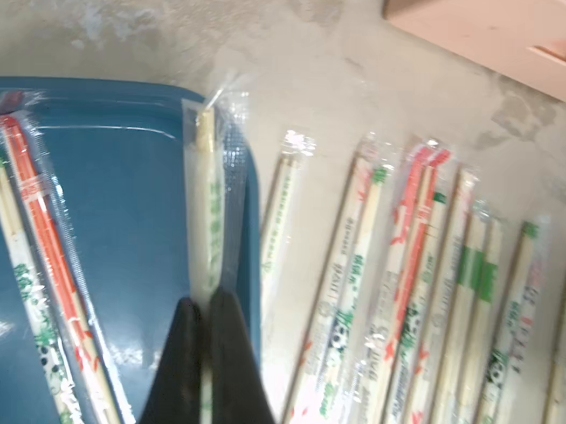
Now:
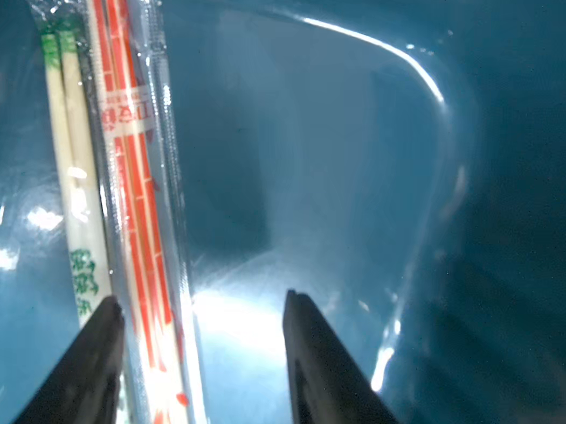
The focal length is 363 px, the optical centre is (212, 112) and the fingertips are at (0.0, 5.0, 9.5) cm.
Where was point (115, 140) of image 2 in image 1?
[29, 203]
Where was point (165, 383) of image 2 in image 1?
[78, 325]
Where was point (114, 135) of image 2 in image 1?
[28, 201]
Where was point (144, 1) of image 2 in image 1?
[34, 135]
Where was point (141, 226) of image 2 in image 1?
[50, 243]
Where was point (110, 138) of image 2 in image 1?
[26, 203]
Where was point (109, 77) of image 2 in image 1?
[22, 174]
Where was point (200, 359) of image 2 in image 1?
[93, 316]
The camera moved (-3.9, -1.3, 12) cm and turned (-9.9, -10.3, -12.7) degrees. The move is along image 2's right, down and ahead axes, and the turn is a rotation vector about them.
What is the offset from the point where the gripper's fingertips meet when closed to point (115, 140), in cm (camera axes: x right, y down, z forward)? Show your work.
Same point in image 1: (29, 203)
Lens distortion: small, but non-square pixels can throw off triangulation
Depth by eye ≈ 9.8 cm
Right of the camera = (x − centre x) × depth ÷ focal length = (115 − 212) × 9.8 ÷ 363 = -2.6 cm
Down from the camera = (y − centre y) × depth ÷ focal length = (140 − 112) × 9.8 ÷ 363 = 0.8 cm
Offset = (right, down, depth) − fingertips = (-2.6, 0.8, 9.8) − (0.0, 5.0, 9.5) = (-2.6, -4.2, 0.3) cm
If I closed now, would that point be between the fingertips? no
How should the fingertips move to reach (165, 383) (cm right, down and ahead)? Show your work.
Same point in image 1: (78, 325)
Lens distortion: small
Corrected for the turn = (78, 325) rotated by (9.9, 10.3, 12.7) degrees = (124, 217)
Disparity in y = 217 − 383 = -166 px
Pixels from centre = 217 − 112 = 105 px
Depth = (focal length × move down − pixels from centre × move ahead) ÷ disparity = (363 × (-1.3) − 105 × 12) ÷ (-166) = (-471.9 − 1260) ÷ (-166) = -1731.9 ÷ (-166) = 10.4 cm
Right of the camera ≈ -1.3 cm
Down from the camera ≈ 7.3 cm
Offset = (right, down, depth) − fingertips = (-1.3, 7.3, 10.4) − (0.0, 5.0, 9.5) = (-1.3, 2.3, 0.9) cm
If I closed now, would that point be between the fingertips? no
